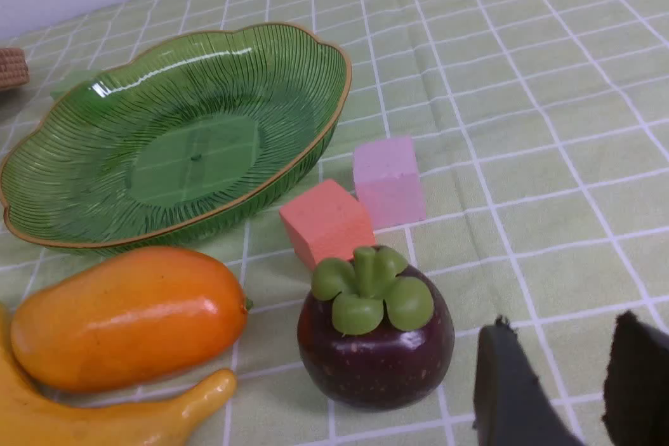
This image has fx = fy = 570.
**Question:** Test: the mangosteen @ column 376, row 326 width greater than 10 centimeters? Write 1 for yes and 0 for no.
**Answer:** 0

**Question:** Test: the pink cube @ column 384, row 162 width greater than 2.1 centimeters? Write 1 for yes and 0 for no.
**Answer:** 1

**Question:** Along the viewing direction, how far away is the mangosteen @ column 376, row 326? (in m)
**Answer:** around 0.213 meters

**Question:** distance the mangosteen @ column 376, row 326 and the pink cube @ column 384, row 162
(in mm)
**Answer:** around 125 millimeters

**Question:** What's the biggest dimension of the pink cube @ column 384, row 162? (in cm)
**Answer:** around 4.9 centimeters

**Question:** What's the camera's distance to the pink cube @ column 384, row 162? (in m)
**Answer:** around 0.315 meters

